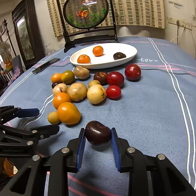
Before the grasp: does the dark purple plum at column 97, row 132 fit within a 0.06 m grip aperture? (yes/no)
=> Yes
